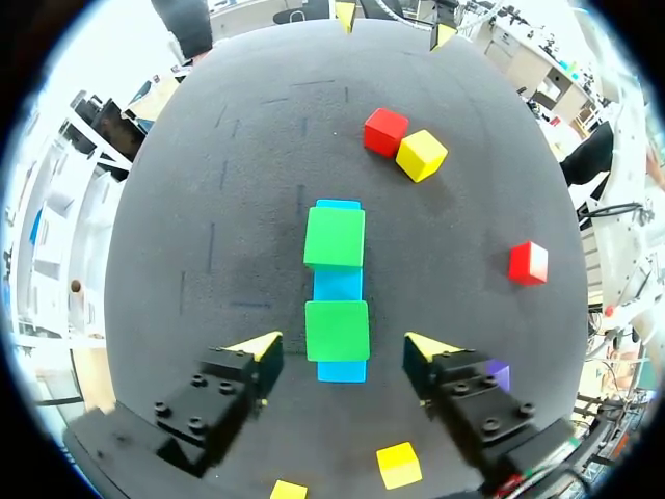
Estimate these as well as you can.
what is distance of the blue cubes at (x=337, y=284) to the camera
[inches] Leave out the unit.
5.3
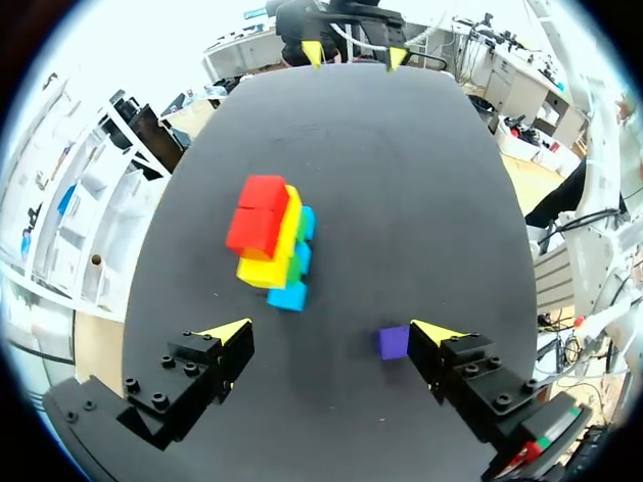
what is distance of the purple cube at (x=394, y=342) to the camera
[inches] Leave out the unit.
7.1
